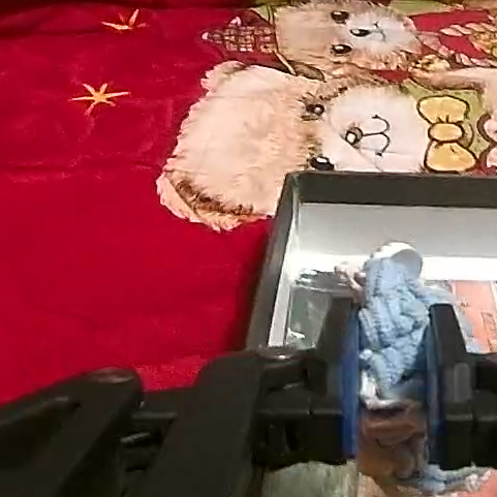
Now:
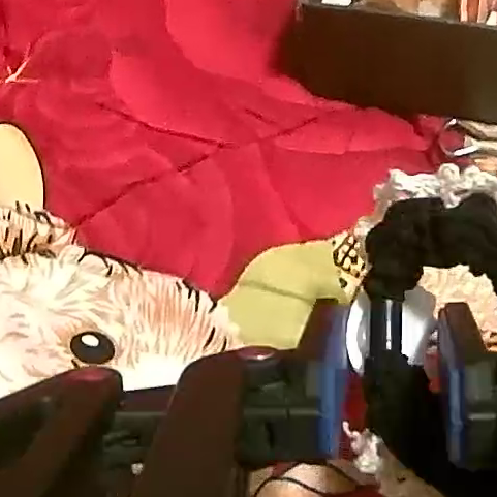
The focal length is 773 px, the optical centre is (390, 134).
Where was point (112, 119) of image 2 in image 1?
out of view
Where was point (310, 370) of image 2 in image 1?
on the gripper
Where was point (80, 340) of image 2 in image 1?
out of view
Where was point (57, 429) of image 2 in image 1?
on the gripper
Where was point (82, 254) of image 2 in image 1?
out of view
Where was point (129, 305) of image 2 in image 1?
out of view
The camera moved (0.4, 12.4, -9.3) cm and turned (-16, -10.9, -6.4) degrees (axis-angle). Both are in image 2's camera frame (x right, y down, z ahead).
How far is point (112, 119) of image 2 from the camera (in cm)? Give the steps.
Same point in image 1: out of view, so can't triangulate
Depth ≈ 23.8 cm
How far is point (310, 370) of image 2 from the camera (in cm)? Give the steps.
Same point in image 1: it moves with the camera, so can't triangulate
Depth ≈ 10.3 cm
